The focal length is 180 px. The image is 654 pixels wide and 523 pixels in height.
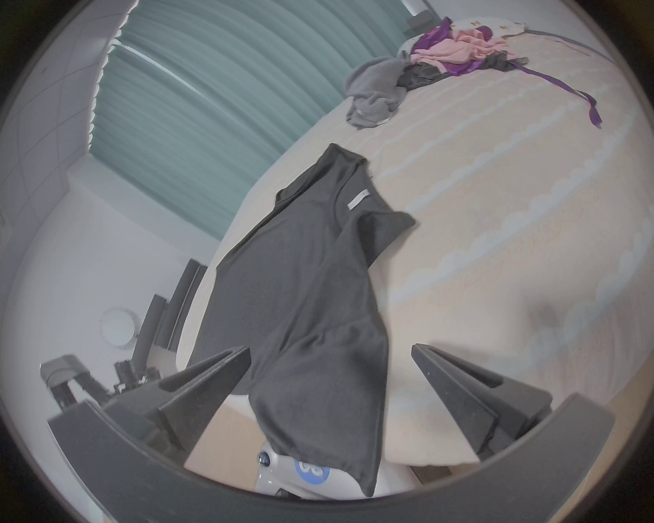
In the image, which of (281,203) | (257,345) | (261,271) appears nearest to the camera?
(257,345)

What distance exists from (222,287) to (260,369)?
362 mm

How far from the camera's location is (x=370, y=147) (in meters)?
0.282

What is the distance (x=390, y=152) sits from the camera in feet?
0.761

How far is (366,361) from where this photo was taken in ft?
0.382

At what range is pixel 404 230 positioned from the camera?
0.150 m

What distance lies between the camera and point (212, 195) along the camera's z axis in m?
1.878

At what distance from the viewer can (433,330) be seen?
0.333ft

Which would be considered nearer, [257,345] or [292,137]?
[257,345]

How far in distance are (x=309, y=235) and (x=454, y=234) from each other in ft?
0.621

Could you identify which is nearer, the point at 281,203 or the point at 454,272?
the point at 454,272

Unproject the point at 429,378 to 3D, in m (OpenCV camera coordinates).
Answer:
(0.049, 0.056, 0.067)

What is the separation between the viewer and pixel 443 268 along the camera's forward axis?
116 mm

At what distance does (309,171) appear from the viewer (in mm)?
355

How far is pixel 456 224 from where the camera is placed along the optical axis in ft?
0.399

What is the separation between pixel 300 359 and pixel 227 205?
2371 mm

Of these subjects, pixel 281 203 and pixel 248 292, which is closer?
pixel 248 292

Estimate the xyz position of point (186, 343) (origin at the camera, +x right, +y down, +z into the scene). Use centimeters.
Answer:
(-56.8, 33.2, 55.6)

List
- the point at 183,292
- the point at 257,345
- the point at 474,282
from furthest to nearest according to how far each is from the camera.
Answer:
the point at 183,292 → the point at 257,345 → the point at 474,282

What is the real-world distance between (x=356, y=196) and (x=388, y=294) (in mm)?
143

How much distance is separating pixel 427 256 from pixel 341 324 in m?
0.090

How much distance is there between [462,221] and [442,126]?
6.92 inches

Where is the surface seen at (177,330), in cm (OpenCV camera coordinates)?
(-173.3, 79.6, 159.0)
